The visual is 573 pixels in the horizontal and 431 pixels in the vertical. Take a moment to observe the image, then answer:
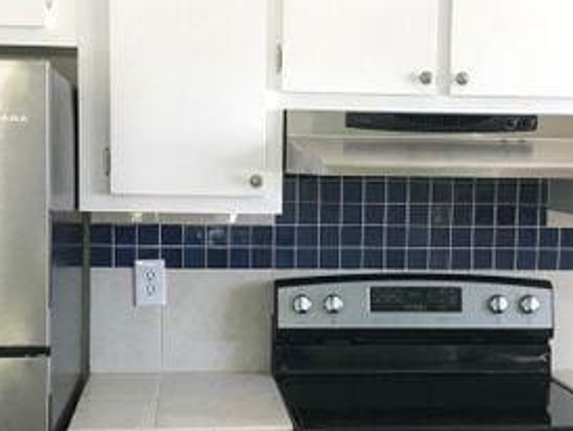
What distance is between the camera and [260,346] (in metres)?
2.80

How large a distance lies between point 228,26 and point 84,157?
1.44ft

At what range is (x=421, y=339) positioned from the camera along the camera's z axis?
272cm

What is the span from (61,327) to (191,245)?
0.63 m

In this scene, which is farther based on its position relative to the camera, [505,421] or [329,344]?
[329,344]

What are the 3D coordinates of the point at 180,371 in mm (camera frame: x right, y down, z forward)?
(-272, 402, 2773)

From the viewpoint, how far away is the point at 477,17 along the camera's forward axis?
247cm

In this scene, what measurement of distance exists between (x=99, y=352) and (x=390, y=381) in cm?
74

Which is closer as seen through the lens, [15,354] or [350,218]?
[15,354]

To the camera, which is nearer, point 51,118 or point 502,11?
point 51,118

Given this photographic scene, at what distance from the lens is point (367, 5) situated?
2454mm

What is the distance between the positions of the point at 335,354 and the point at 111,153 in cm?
76

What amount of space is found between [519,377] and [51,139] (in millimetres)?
1364

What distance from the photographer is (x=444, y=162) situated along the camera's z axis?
7.85 ft

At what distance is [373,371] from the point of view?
2.72m

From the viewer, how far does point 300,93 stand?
2.46m

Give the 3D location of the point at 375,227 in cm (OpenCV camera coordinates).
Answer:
(23, 3, 280)

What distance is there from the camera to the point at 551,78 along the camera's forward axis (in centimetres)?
250

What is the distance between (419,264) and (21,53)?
3.68ft

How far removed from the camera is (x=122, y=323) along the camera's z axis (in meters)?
2.76

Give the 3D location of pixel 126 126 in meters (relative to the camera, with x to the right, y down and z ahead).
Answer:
(-0.36, -0.20, 2.43)
